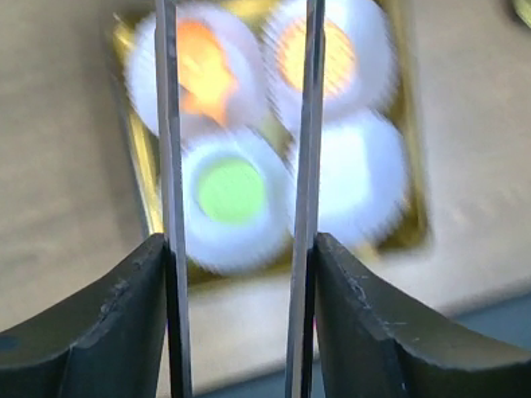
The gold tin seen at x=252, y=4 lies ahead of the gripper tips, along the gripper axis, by 21 cm.
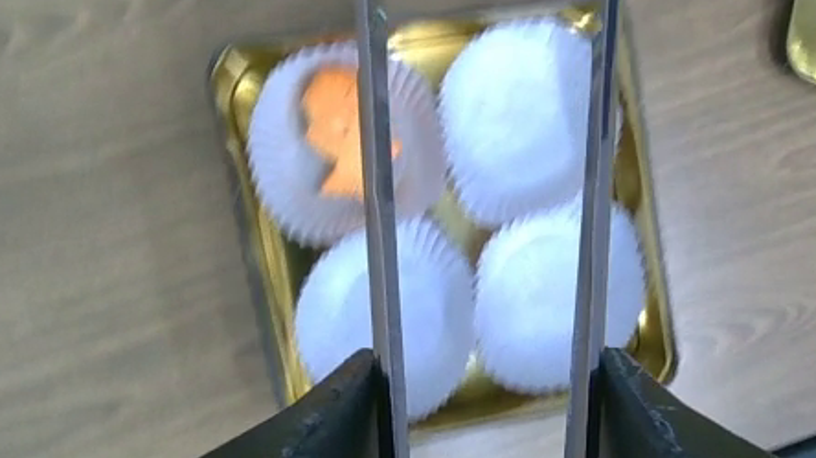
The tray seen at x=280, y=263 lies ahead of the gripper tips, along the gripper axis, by 13 cm.
